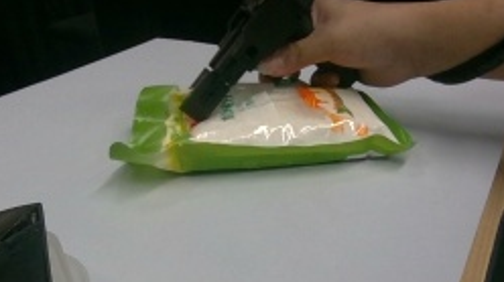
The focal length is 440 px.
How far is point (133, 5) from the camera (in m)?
1.350
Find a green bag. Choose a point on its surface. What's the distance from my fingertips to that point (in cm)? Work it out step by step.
Where the fingertips would meet: at (263, 236), depth ≈ 11.4 cm
Green bag: at (289, 124), depth ≈ 33.0 cm
Ahead = object depth - fingertip depth = 33.0 - 11.4 = 21.6 cm
Right of the fingertips ≈ 3.8 cm
Down from the fingertips ≈ -6.9 cm
Total distance = √(ahead² + right² + down²) = √(21.6² + 3.8² + (-6.9)²) = 23.0 cm
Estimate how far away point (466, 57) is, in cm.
31.8
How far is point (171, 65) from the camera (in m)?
0.582
